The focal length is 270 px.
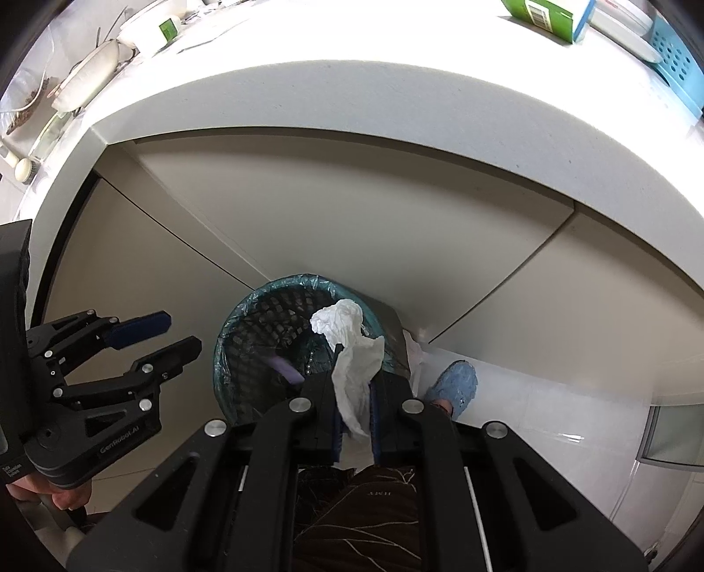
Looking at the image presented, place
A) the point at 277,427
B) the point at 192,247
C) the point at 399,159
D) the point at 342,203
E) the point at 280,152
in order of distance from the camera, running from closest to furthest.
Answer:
1. the point at 277,427
2. the point at 399,159
3. the point at 280,152
4. the point at 342,203
5. the point at 192,247

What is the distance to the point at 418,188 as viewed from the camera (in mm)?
153

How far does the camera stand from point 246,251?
1.516 ft

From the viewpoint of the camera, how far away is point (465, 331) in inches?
17.13

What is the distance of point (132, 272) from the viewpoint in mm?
275

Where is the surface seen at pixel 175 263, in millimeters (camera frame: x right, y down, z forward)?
(-289, -36, 356)

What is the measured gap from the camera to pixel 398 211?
0.18m

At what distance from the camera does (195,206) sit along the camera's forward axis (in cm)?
32.1

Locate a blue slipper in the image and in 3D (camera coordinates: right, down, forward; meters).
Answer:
(455,385), at (0.286, 0.291, 0.730)

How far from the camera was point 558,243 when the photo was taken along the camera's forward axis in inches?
5.38

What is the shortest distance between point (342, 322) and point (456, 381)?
0.72 m

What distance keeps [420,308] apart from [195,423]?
543 millimetres

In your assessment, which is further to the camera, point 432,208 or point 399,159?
point 432,208

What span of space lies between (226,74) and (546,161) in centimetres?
13.7

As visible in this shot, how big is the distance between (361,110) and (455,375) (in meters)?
0.79

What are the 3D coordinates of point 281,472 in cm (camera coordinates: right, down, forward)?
(-1.7, 4.1, 4.8)

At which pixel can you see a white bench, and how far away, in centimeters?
[396, 114], 8.6 centimeters

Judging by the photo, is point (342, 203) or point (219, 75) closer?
point (219, 75)

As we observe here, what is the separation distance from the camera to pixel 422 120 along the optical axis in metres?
0.09

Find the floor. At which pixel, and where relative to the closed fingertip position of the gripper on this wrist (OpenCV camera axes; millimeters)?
(549, 423), offset (655, 433, 544)
